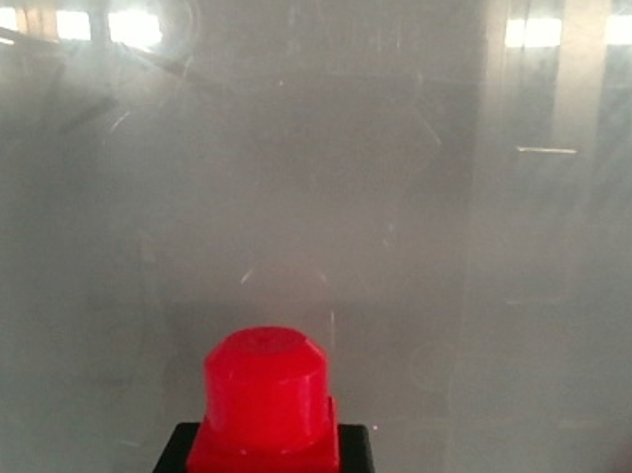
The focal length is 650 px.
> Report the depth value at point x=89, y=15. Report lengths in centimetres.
15.6 cm
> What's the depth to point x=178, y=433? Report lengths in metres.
0.153 m
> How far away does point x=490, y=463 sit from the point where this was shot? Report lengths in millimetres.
182 mm
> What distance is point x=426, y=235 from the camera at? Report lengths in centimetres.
16.7 cm
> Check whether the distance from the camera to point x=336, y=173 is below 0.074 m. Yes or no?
no
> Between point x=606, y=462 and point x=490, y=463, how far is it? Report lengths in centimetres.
3.2 cm
